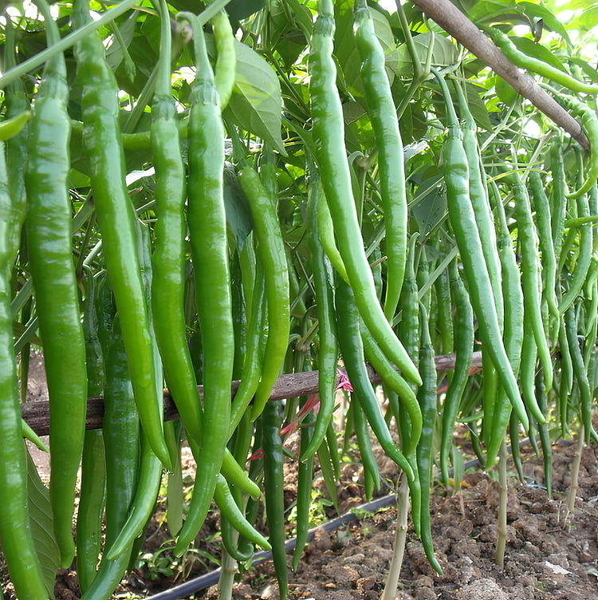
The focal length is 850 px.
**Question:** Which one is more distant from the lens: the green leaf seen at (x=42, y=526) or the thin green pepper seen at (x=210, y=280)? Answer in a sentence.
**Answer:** Comparing how far the green leaf seen at (x=42, y=526) and the thin green pepper seen at (x=210, y=280) are from the camera, the farther is the green leaf.

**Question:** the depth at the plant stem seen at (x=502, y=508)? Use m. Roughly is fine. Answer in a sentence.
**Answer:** The camera sees the plant stem seen at (x=502, y=508) at a depth of 1.12 m.

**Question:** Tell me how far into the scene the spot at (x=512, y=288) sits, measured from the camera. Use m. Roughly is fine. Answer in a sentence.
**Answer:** From where the picture was taken, the spot at (x=512, y=288) is about 0.57 m away.

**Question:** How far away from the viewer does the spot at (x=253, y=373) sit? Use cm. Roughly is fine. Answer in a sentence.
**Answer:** Measured from the camera, the spot at (x=253, y=373) is 47 cm away.

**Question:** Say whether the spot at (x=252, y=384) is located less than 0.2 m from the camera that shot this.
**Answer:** Nope

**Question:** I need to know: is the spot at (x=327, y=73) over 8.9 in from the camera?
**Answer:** Yep

